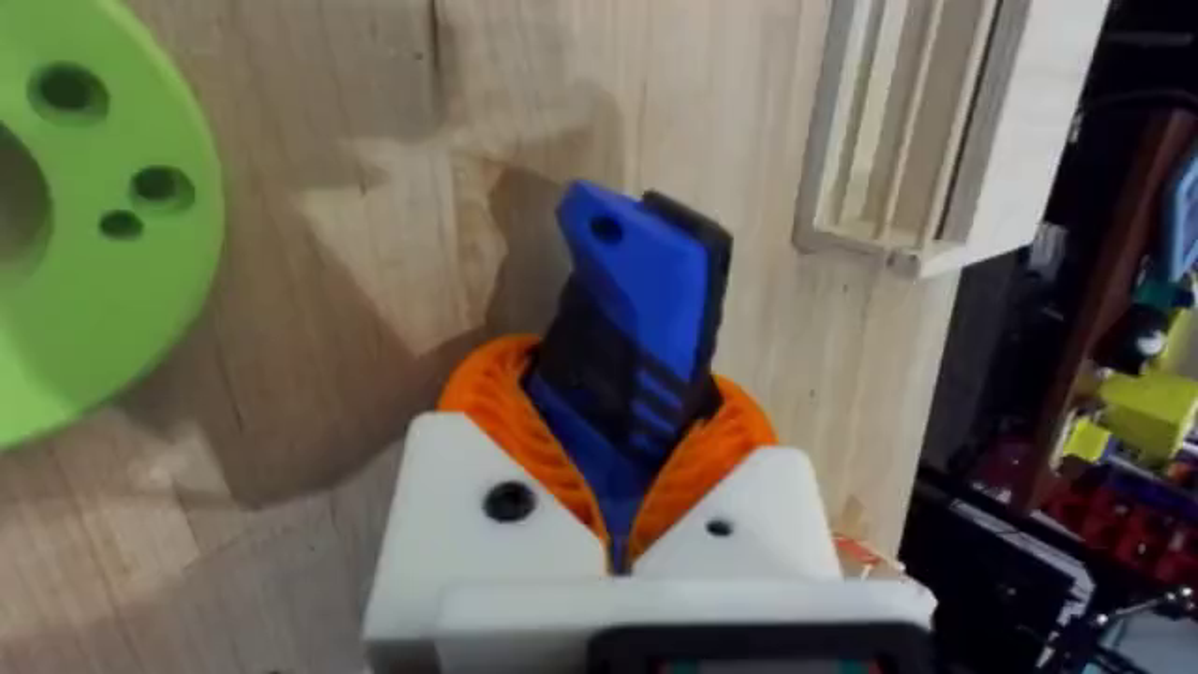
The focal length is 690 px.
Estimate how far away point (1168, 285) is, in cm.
108.8
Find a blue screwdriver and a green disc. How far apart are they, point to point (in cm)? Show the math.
Blue screwdriver: at (633, 337), depth ≈ 16.7 cm
Green disc: at (85, 223), depth ≈ 11.4 cm
Gap in the image plane ≈ 9.5 cm
Depth gap = 16.7 - 11.4 = 5.3 cm
Distance = √(gap in the image plane² + depth gap²) = √(9.5² + 5.3²) = 10.9 cm
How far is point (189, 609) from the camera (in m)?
0.169
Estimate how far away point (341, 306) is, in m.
0.167
